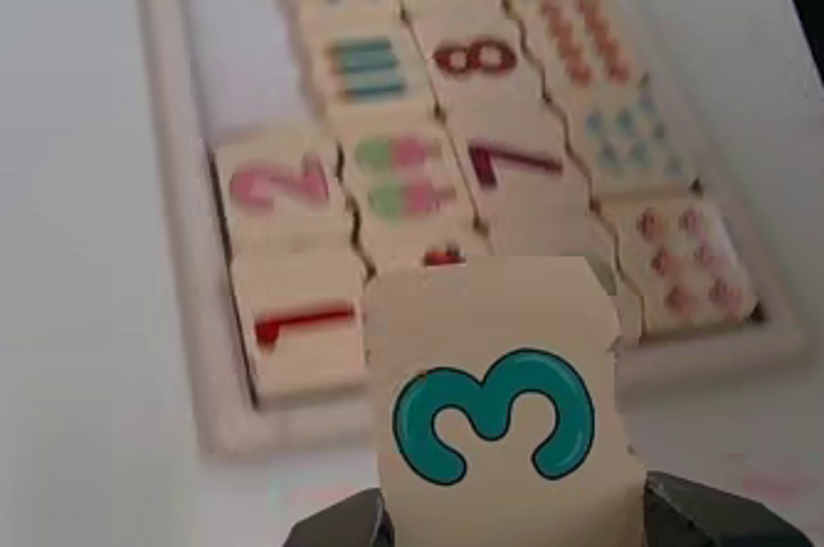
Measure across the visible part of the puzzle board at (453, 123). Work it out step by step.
True size ~ 13.2 cm
Endpoints: (160, 166), (680, 90)
Size in the image = sqrt((680 - 160)**2 + (166 - 90)**2) = 526 px
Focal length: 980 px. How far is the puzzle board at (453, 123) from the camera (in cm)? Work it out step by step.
Distance from the camera = focal length * true size / size in the image = 980 * 13.2 / 526 = 24.6 cm
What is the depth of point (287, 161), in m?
0.224
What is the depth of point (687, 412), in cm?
20.4
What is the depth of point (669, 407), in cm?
20.4
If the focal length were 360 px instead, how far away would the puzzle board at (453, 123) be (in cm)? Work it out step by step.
Distance from the camera = focal length * true size / size in the image = 360 * 13.2 / 526 = 9.0 cm
